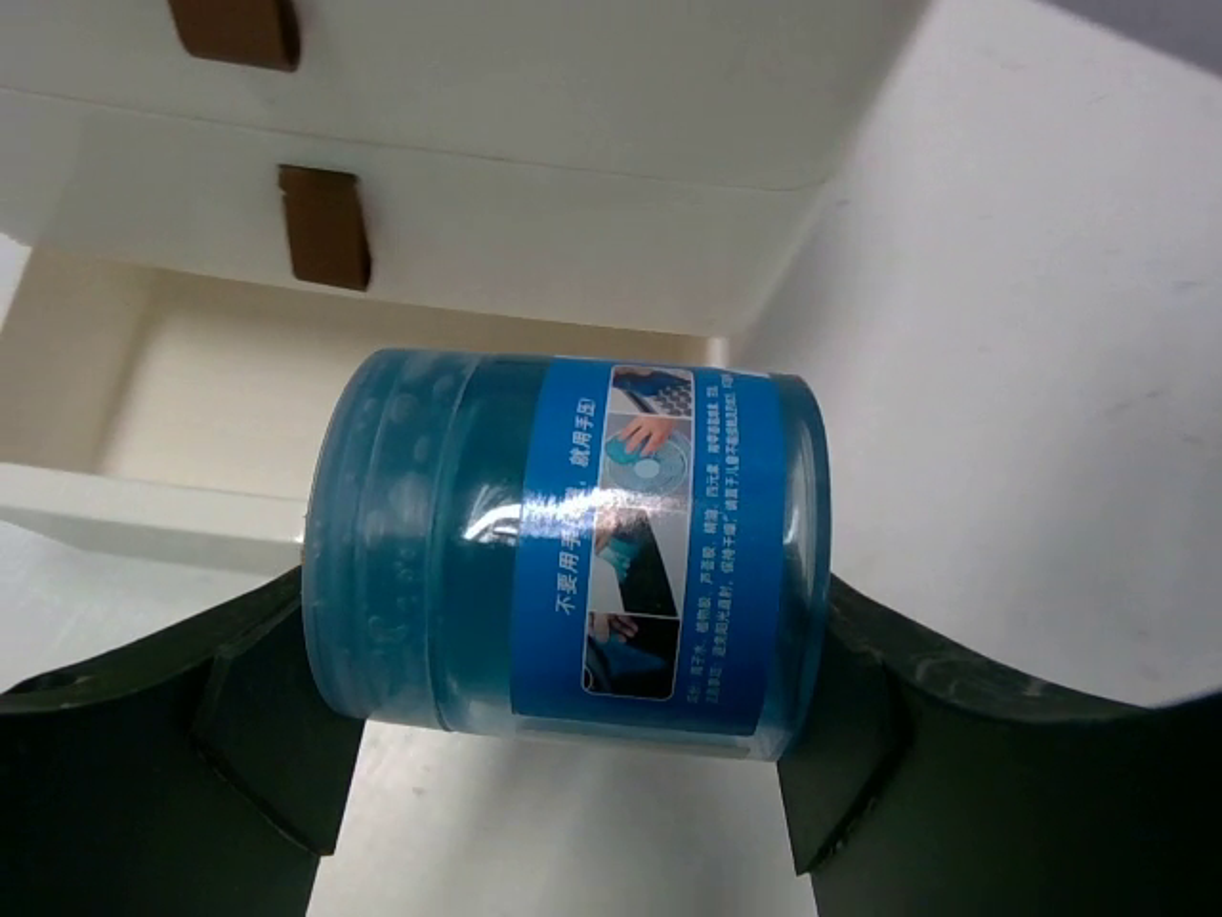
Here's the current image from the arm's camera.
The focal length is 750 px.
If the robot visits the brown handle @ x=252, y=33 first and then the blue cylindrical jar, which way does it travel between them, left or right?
right
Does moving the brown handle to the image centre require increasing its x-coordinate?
yes
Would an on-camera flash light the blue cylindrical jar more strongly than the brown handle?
yes
